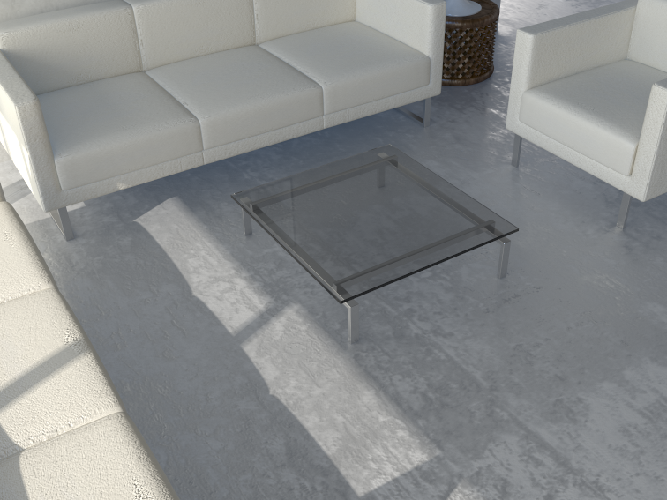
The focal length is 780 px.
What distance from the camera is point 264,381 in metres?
2.39

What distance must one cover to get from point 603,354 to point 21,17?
8.84 feet

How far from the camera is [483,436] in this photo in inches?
86.2

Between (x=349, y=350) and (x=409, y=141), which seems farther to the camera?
(x=409, y=141)

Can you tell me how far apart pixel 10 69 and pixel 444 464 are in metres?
2.14

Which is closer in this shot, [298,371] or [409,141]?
[298,371]

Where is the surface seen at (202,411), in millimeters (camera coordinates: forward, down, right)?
(2291, 475, -386)

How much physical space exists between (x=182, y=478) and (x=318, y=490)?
0.37m

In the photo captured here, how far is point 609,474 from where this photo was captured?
2068 millimetres

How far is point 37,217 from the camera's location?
10.5ft

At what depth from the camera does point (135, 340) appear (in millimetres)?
2554

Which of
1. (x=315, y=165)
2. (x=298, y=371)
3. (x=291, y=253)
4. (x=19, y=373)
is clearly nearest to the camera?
(x=19, y=373)

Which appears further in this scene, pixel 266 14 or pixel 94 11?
pixel 266 14

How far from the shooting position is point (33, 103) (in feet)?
8.89

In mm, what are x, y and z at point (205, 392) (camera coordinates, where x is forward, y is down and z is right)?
(2352, 432, -388)

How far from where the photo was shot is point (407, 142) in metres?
3.66

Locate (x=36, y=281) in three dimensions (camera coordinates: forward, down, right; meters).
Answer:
(2.21, 0.09, -0.84)

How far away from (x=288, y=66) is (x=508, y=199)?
1129 mm

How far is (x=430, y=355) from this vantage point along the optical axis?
2.46 m

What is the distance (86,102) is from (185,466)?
1.70 m

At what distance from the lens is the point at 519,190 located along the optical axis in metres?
3.28

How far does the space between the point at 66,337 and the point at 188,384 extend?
1.59 ft

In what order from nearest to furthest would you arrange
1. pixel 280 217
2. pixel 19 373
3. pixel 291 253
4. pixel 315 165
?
pixel 19 373 < pixel 291 253 < pixel 280 217 < pixel 315 165
